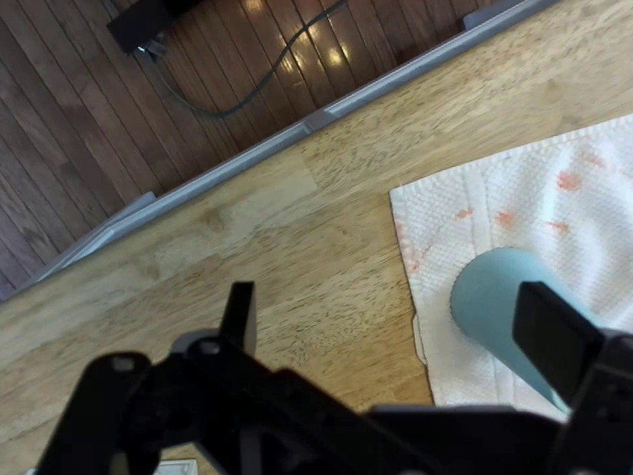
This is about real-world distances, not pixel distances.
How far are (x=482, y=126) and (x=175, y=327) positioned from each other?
11.93 inches

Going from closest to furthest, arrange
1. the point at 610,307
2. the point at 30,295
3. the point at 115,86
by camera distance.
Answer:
the point at 30,295 < the point at 610,307 < the point at 115,86

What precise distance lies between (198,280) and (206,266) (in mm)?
14

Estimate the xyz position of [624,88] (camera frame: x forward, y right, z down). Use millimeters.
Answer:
(381, 235, -114)

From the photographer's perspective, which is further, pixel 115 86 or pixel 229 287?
pixel 115 86

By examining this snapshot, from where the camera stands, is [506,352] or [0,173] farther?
[0,173]

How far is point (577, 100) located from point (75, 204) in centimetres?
124.7

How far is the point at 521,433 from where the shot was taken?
0.297 ft

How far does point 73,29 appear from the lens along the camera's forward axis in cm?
116.1

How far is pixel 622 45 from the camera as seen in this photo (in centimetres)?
37.1

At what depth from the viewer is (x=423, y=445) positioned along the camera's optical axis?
8.7 centimetres

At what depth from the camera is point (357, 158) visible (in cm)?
38.1

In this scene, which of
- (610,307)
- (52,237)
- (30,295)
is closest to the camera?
(30,295)

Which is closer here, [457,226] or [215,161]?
[457,226]

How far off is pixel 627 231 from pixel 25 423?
55.7 cm

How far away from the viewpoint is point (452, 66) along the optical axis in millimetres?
367

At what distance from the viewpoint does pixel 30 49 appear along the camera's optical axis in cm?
116.9

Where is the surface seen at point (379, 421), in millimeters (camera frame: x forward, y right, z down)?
(91, 12, 35)

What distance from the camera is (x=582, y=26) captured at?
36.5cm

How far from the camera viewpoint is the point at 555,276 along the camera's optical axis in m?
0.404

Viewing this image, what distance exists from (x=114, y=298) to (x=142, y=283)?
0.092 ft

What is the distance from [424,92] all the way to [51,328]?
36.6 centimetres

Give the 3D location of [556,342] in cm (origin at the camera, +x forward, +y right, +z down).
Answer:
(13.8, 6.7, 2.9)
